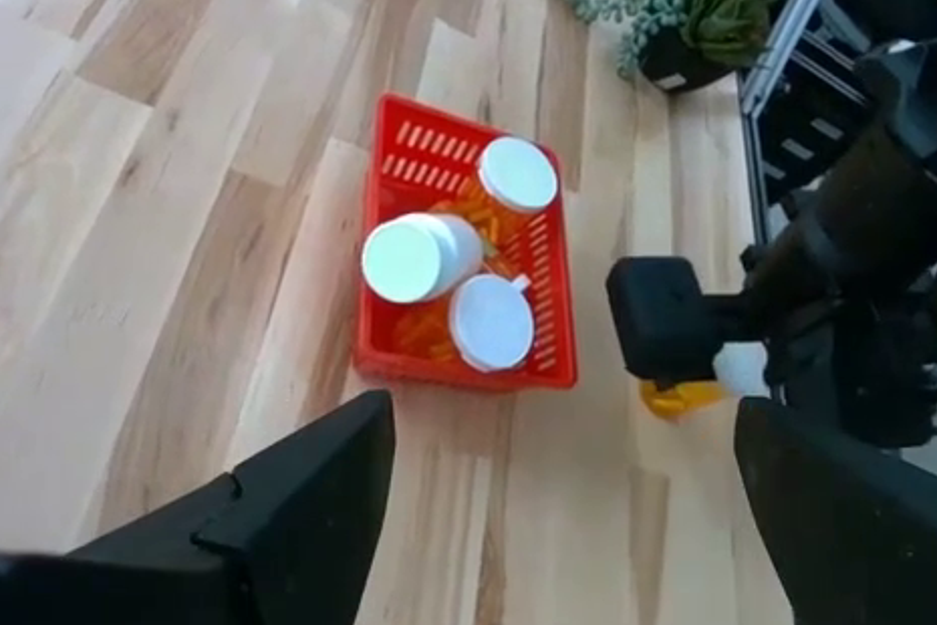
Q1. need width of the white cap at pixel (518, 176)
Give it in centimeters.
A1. 4.6 cm

